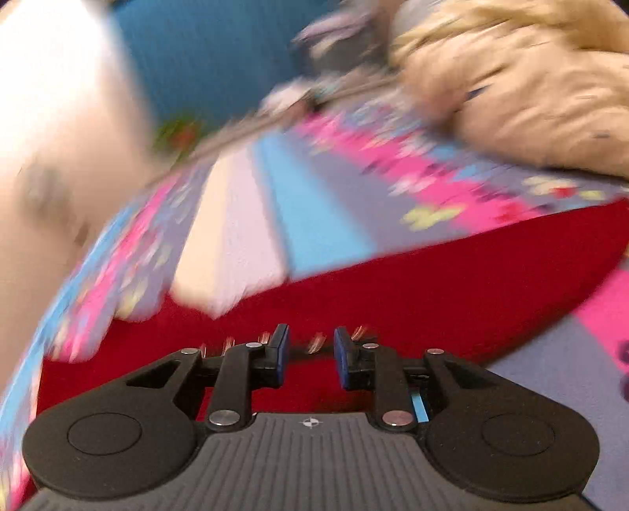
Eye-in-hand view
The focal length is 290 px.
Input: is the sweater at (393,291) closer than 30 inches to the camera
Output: yep
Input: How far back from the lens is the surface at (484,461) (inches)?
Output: 1.5 inches
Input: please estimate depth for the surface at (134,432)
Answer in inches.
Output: 1.8 inches
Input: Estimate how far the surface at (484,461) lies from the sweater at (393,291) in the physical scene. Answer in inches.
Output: 9.3 inches
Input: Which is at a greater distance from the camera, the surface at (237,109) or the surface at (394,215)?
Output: the surface at (237,109)
